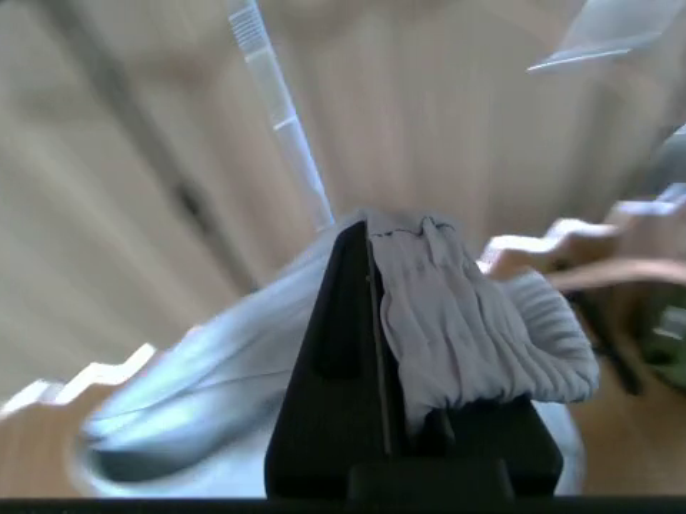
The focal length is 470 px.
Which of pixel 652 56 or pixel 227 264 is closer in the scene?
pixel 652 56

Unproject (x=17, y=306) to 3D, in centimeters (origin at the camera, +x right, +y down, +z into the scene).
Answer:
(-76.8, 11.7, 110.0)

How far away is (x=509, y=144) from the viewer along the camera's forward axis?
1007mm

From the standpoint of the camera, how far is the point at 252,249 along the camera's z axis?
108.7 cm

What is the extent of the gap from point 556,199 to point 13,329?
141.1 cm

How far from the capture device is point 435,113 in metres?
0.90

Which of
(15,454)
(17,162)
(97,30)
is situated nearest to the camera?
(97,30)

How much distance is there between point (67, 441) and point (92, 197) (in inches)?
31.72

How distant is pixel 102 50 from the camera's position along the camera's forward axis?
669 millimetres

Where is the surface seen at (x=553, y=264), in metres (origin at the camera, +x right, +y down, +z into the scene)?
(0.590, 0.022, 1.292)

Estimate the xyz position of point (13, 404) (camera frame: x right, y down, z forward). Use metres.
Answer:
(-0.989, 0.445, 1.395)

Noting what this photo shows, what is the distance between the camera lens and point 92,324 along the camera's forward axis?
121.4cm

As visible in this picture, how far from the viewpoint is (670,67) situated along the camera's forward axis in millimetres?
920

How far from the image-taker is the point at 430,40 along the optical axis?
2.557 feet

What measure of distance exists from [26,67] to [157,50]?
188mm

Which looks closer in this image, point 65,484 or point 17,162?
point 17,162

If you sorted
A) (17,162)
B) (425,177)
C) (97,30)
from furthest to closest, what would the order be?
(425,177) > (17,162) > (97,30)

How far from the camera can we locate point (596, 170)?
112.2cm

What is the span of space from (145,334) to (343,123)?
83.6cm

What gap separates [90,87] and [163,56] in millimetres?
127

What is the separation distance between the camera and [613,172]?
1138mm

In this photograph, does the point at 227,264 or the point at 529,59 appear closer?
the point at 529,59

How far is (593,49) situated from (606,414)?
79.9 centimetres
